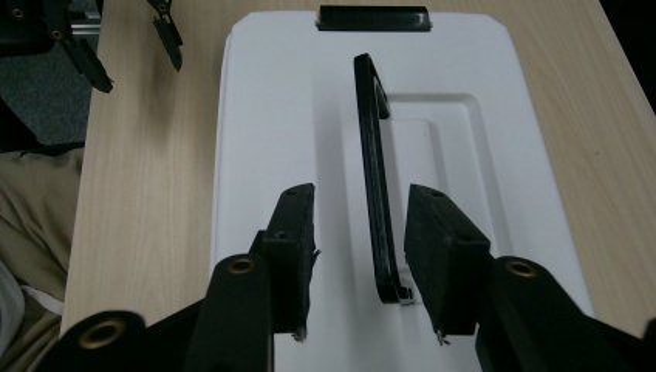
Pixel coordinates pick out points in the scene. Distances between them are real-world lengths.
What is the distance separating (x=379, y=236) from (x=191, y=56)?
1.059ft

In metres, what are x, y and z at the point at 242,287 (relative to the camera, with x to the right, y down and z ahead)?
(-0.016, 0.019, 0.063)

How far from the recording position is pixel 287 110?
17.9 cm

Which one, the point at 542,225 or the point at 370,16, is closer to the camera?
the point at 542,225

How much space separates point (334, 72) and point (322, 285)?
11.5 centimetres

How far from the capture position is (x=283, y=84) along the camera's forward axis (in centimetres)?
18.4

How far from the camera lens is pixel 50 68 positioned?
3.536 feet

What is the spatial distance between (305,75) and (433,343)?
0.148 meters

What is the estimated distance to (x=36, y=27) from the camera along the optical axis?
0.788 feet

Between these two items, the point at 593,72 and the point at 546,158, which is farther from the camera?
the point at 593,72

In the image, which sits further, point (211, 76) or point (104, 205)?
point (211, 76)

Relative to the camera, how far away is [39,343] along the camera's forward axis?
0.347m

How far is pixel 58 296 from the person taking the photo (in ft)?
1.178

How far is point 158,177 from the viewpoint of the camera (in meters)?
0.314

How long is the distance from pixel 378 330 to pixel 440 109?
12.3 cm

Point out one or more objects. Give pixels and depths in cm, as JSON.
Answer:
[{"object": "handle", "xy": [372, 177], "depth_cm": 14.7}]

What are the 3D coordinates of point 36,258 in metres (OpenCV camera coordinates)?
(-0.311, 0.077, 0.357)

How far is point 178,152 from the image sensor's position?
32.3cm
